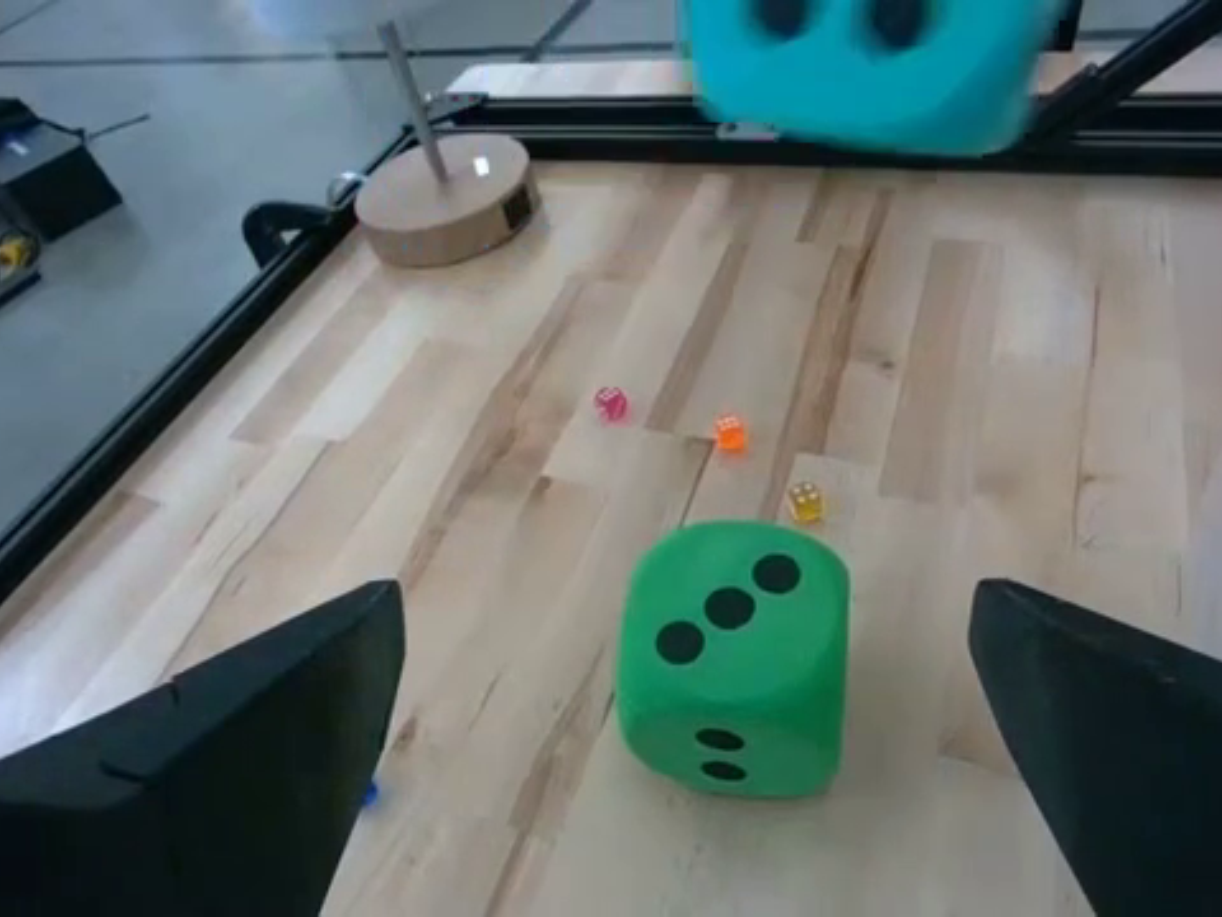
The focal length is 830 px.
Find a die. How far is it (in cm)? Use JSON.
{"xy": [737, 661], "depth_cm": 27.3}
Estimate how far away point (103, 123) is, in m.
3.505
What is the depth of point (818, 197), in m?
0.584
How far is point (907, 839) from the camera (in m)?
0.300
